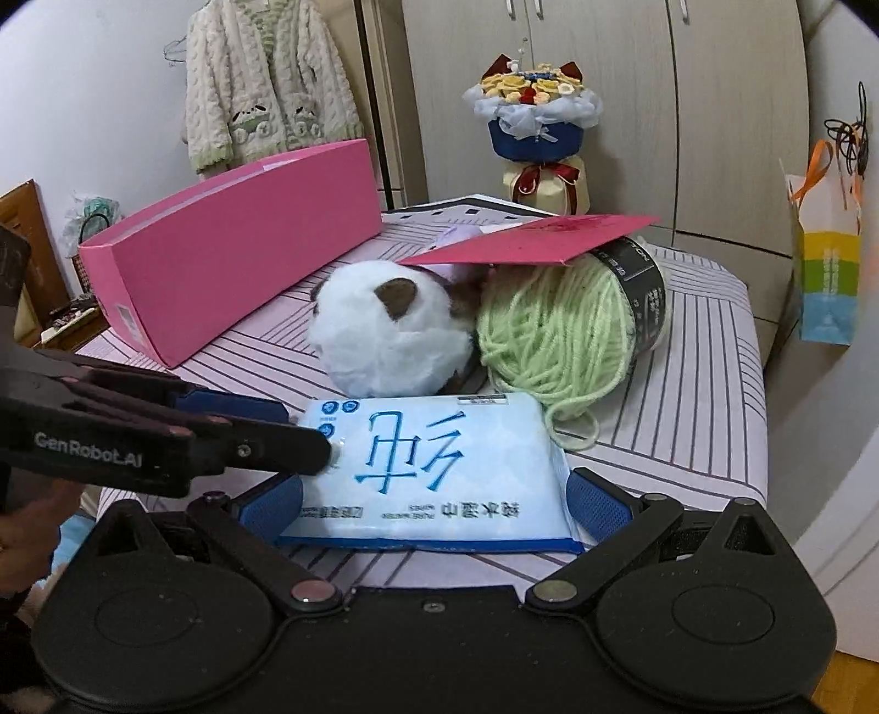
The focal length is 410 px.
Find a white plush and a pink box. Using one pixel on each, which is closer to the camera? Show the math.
White plush: pixel (373, 355), depth ≈ 18.1 cm
Pink box: pixel (187, 266), depth ≈ 26.5 cm
Comparison: 18.1 < 26.5
Closer to the camera: white plush
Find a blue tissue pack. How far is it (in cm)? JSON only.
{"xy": [459, 474], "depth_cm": 15.4}
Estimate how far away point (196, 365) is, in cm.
27.8
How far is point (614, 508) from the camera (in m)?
0.10
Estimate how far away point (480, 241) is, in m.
0.21
